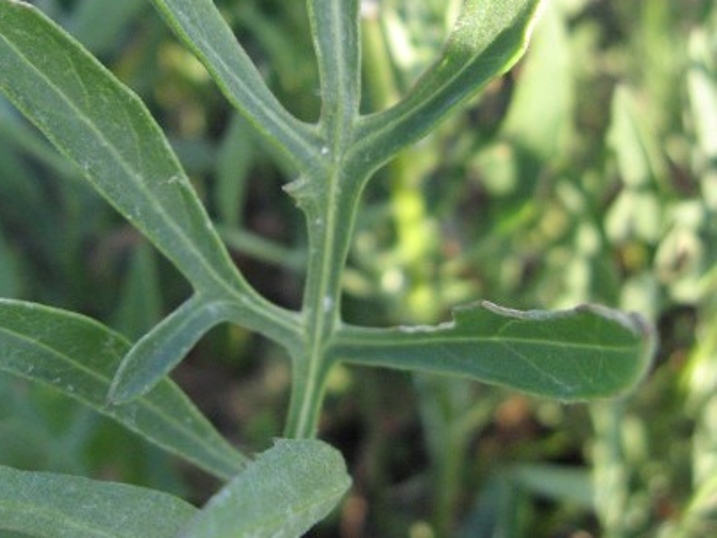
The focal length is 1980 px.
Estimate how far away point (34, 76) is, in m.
0.163
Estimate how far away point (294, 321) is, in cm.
17.8
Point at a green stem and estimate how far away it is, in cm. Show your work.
Pixel: (321, 294)
Opposite edges: (300, 436), (342, 156)
Span in the image = √((342 − 300)² + (436 − 156)²) = 283 px
Actual span ≈ 2.5 cm
Depth = focal length × actual span / span in the image = 1980 × 2.5 / 283 = 17.5 cm
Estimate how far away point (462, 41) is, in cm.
16.2
